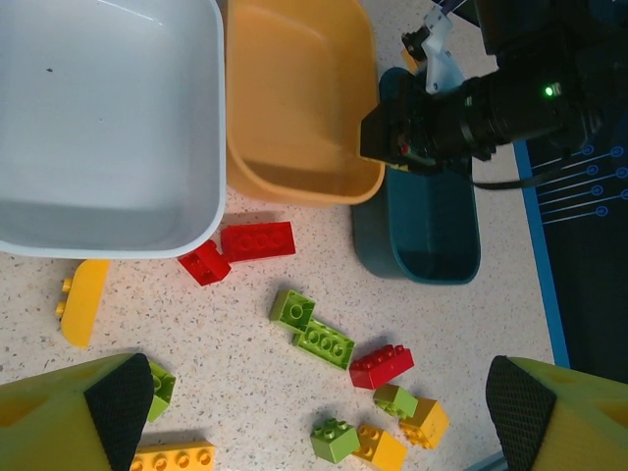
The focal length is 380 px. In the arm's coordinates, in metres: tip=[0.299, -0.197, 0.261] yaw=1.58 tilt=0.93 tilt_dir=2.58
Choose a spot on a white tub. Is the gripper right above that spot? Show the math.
White tub: at (109, 129)
Where the gripper would land: (130, 350)
Gap right in the image: about -0.039 m
Gap up in the image: about 0.173 m
Image right, in the arm's axes = (cos(yaw), sin(yaw)) = (cos(1.58), sin(1.58)) = (-0.009, 1.000)
Image up, in the arm's axes = (-sin(yaw), cos(yaw)) = (-1.000, -0.009)
Move = gap right * image right + gap up * image up = -0.039 * (-0.009, 1.000) + 0.173 * (-1.000, -0.009) = (-0.173, -0.041) m
New position = tip + move = (0.299, -0.197) + (-0.173, -0.041) = (0.126, -0.238) m
Distance to move = sqrt((-0.173)^2 + (-0.041)^2) = 0.178 m
Lined up (within 0.02 m)? 0.178 >= 0.02, so no
